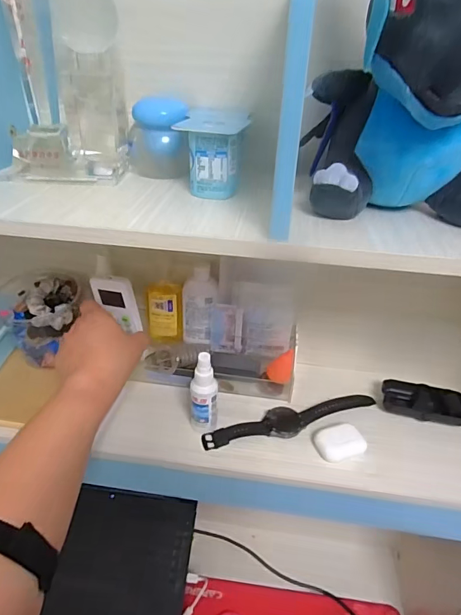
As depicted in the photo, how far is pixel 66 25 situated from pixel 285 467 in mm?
528

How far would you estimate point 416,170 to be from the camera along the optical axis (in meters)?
0.329

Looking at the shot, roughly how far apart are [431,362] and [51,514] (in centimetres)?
57.8

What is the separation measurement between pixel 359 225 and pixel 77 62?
1.043ft

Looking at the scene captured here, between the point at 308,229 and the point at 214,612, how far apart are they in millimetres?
780

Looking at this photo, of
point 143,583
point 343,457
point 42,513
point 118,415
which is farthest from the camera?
point 143,583

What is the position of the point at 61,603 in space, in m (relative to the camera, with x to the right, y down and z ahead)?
(-0.293, 0.512, 0.714)

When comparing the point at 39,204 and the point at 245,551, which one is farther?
the point at 245,551

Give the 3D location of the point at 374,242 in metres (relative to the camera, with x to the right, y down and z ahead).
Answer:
(0.114, -0.052, 0.327)

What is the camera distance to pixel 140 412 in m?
0.554

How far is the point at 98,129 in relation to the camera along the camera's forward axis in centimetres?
44.1

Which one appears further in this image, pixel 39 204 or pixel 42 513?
pixel 39 204

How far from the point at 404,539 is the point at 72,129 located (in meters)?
0.968

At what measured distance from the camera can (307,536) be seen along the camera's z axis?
904mm

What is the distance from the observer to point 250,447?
515 millimetres

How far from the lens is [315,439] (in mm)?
510

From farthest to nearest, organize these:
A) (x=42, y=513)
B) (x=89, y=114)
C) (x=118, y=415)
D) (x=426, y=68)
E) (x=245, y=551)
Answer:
(x=245, y=551) > (x=118, y=415) > (x=89, y=114) > (x=42, y=513) > (x=426, y=68)

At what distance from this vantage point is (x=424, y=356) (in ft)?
2.205

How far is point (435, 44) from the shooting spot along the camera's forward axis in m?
0.244

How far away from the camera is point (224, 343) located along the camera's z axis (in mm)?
587

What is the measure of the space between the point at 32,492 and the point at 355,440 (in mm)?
353

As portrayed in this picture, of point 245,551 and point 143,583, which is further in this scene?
point 245,551

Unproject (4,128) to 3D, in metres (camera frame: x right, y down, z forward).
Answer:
(-0.236, -0.187, 0.425)
